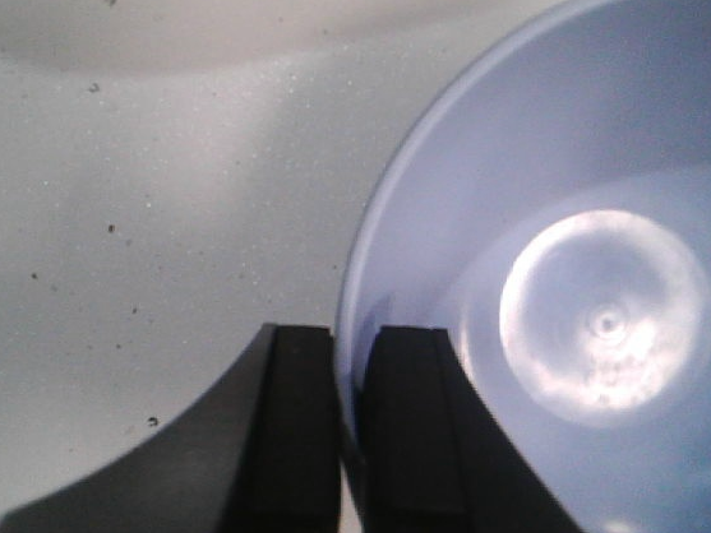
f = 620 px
If you stretched a string from the point at (333, 304) straight to the point at (61, 92), how long would it be (m)? Digits only.
0.091
Work out how far the point at (368, 226) is from the camera's viewpoint. [m] Digits only.
0.118
How far from the camera would you say the point at (342, 112) is (m)? Digits only.
0.163
Do you think the point at (26, 425) or the point at (192, 416) is closer to the camera?
point at (192, 416)
What distance is there between the point at (342, 112) and the point at (368, 226) (m)? Digits only.
0.056
Is distance camera to the point at (333, 304) smaller than 0.4 meters? True or false?
True.
What depth would a depth sensor at the camera report for the point at (684, 248) (m)? Digits only.
0.159
I'd like the distance from the camera to the point at (61, 92). [m] Digits only.
0.165
